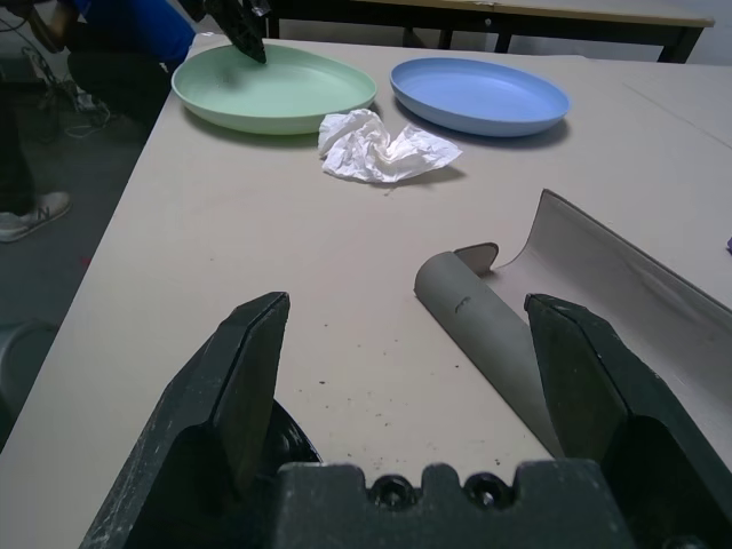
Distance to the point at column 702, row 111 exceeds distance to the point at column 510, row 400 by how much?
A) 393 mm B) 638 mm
A
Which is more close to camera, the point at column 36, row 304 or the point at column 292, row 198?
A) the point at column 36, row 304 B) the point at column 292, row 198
B
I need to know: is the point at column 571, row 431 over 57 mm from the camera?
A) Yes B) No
A
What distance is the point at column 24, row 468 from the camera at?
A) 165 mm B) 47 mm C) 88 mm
A
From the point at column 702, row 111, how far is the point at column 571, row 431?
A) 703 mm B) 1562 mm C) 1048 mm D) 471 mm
A
